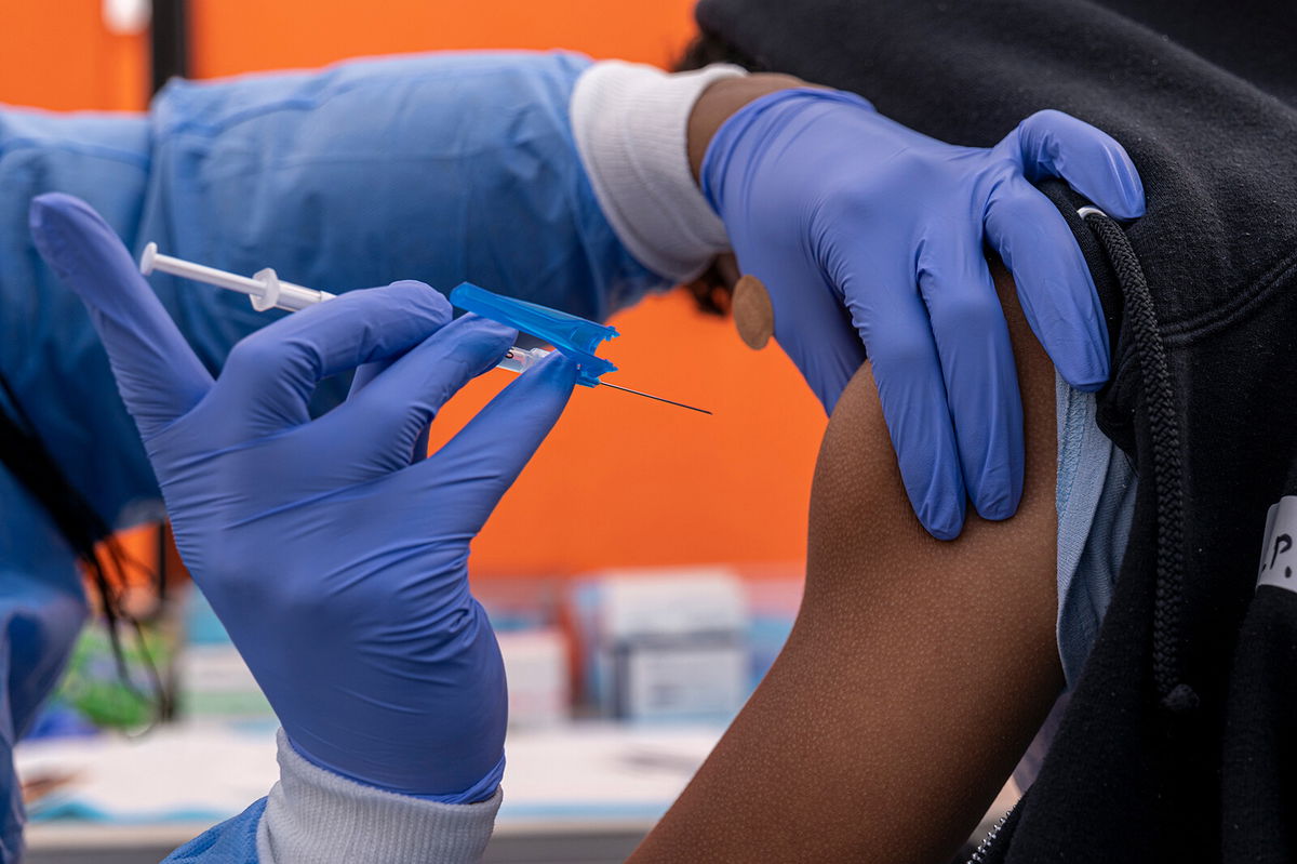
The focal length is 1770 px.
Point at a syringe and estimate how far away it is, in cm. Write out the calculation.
Location: (304, 297)
Edge pixels: (141, 254), (705, 410)
Size in pixels = √((705 − 141)² + (410 − 254)²) = 585 px
True size ≈ 12.3 cm
Distance from the camera = focal length × true size ÷ size in pixels = 1770 × 12.3 ÷ 585 = 37.2 cm
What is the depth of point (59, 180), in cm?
49.9
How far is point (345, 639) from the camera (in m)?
0.347
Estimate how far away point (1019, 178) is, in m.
0.399
